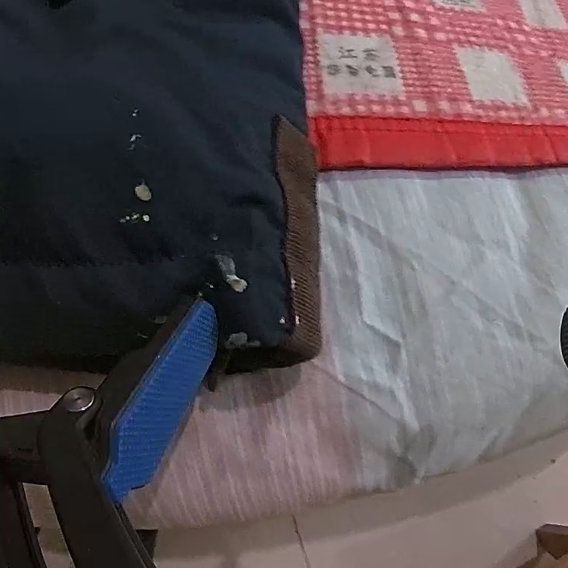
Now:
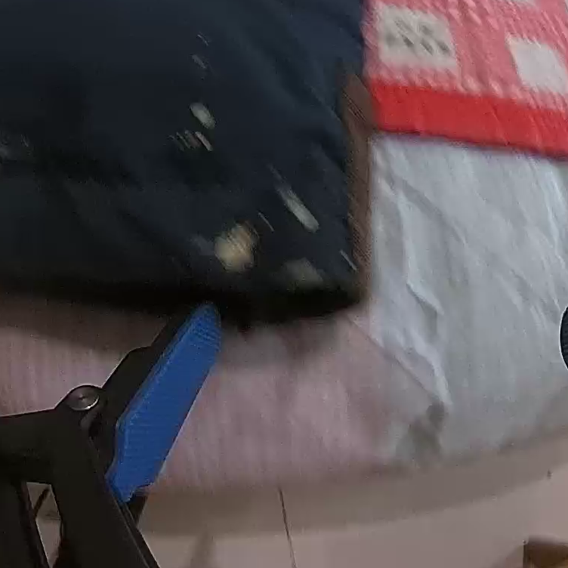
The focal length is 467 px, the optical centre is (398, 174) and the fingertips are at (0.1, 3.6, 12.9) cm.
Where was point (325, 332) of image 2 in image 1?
[289, 375]
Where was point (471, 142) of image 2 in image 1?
[422, 167]
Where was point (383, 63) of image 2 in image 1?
[327, 96]
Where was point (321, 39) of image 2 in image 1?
[253, 92]
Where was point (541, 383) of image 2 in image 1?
[511, 398]
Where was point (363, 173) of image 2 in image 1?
[304, 225]
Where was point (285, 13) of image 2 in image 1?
[217, 69]
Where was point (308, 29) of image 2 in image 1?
[240, 83]
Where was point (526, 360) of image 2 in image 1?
[492, 378]
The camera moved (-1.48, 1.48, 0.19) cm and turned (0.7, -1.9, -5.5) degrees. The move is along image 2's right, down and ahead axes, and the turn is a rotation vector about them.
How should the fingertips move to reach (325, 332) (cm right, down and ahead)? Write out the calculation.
Same point in image 1: (289, 375)
Lens distortion: too large to triangulate
Depth: about 14.3 cm
Right of the camera: about -2.3 cm
Down from the camera: about 5.1 cm
Offset = (right, down, depth) - fingertips = (-2.3, 5.1, 14.3) - (0.1, 3.6, 12.9) = (-2.4, 1.5, 1.4) cm
Between the fingers? maybe
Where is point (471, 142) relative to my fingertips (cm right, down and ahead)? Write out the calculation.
Same point in image 1: (422, 167)
Lens distortion: small
With the camera's turn undone = (422, 167) rotated by (-0.7, 1.9, 5.5) degrees = (438, 176)
Parallax in y = 176 - 142 = 34 px
Pixels from centre = 176 - 174 = 2 px
Depth = (focal length * move down - pixels from centre * move ahead) / parallax = (467 * 1.48 - 2 * 0.19) / 34 = (691.16 - 0.38) / 34 = 690.78 / 34 = 20.3 cm
Right of the camera = (x - centre x) * depth / focal length = (471 - 398) * 20.3 / 467 = 3.2 cm
Down from the camera = (y - centre y) * depth / focal length = (142 - 174) * 20.3 / 467 = -1.4 cm
Offset = (right, down, depth) - fingertips = (3.2, -1.4, 20.3) - (0.1, 3.6, 12.9) = (3.1, -5.0, 7.4) cm
Between the fingers? no
